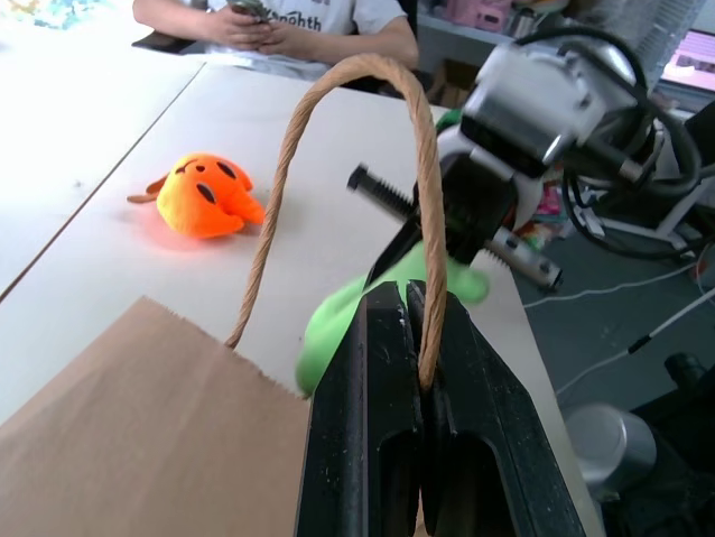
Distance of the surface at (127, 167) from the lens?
16.9 inches
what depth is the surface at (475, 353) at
2.6 inches
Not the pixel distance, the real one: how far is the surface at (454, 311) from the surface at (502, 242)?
5.8 inches
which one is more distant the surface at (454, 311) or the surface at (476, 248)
The surface at (476, 248)
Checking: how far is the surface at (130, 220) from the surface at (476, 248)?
11.8 inches
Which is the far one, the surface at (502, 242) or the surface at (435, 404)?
The surface at (502, 242)
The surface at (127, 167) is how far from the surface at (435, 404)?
17.8 inches
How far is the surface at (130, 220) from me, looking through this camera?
14.7 inches
